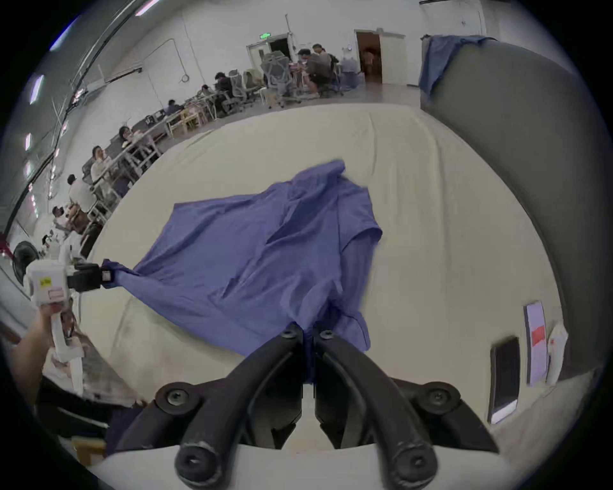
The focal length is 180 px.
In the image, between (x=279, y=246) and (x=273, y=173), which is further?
(x=273, y=173)

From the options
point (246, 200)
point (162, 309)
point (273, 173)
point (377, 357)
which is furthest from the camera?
point (273, 173)

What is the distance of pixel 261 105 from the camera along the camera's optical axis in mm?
3552

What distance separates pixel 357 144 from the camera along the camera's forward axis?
520 mm

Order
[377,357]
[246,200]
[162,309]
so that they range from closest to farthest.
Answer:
[377,357]
[162,309]
[246,200]

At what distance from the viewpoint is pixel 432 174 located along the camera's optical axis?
39.2cm

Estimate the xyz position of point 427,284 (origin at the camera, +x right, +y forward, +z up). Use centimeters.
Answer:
(19.5, 24.8, -6.3)

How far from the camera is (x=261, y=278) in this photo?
26.2 cm

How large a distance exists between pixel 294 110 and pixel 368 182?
87.5cm

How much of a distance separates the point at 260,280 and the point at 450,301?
305mm

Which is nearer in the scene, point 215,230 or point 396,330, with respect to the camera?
point 396,330

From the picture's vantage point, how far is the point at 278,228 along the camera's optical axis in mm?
280

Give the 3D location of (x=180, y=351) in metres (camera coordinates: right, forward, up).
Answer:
(-0.227, 0.240, -0.191)

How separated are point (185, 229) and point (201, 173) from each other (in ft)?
1.28

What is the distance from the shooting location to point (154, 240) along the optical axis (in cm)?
42.8

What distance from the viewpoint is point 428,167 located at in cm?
40.9

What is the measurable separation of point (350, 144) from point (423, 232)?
38.4 cm

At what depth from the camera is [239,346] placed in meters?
0.19

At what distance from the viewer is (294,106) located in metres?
2.87

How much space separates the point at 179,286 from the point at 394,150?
65.1 cm

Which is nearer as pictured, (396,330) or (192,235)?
(396,330)

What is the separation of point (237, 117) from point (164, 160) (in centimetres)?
321.4

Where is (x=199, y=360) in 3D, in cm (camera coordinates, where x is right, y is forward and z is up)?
(-17.9, 23.0, -19.2)
